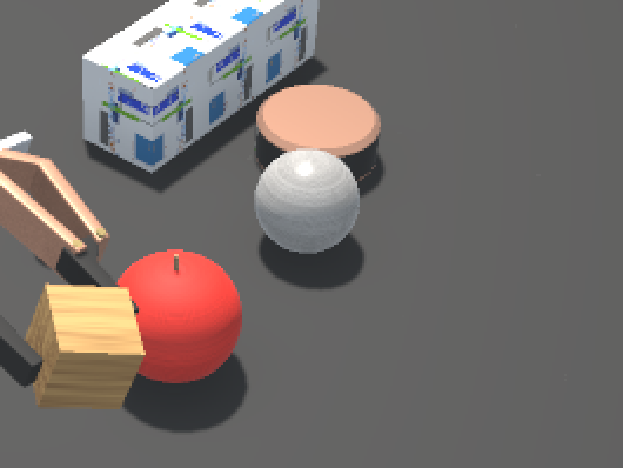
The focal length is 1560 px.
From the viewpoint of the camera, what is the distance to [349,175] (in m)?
0.995

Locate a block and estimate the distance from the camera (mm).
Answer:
(85, 346), 626 mm

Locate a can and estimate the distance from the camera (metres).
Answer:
[318, 125], 1.071 metres

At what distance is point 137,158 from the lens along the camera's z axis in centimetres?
107.4

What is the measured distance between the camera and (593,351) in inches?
38.07

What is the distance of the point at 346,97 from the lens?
3.608 ft

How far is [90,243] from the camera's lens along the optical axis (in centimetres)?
68.6

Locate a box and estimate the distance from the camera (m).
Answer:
[198, 59], 1.063 m
